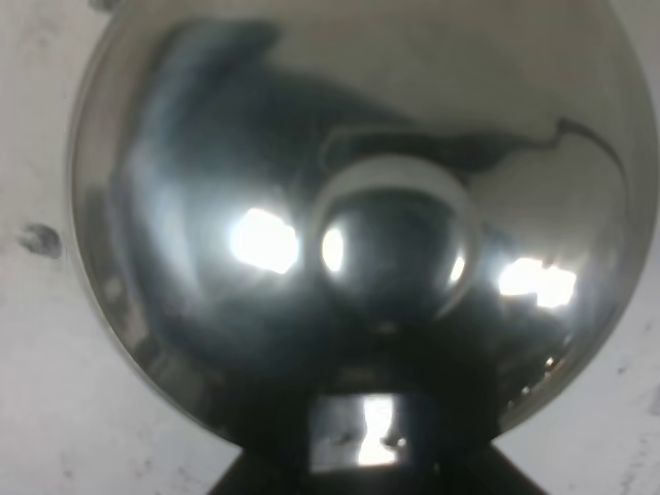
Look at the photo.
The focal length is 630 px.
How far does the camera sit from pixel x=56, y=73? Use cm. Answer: about 18.6 cm
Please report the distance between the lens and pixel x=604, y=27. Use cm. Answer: about 19.3 cm
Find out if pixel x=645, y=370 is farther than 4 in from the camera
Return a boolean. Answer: true
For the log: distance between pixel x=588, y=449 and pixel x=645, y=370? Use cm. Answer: about 3.1 cm
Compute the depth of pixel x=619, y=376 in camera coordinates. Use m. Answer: about 0.204 m
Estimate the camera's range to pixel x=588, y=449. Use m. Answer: about 0.207 m
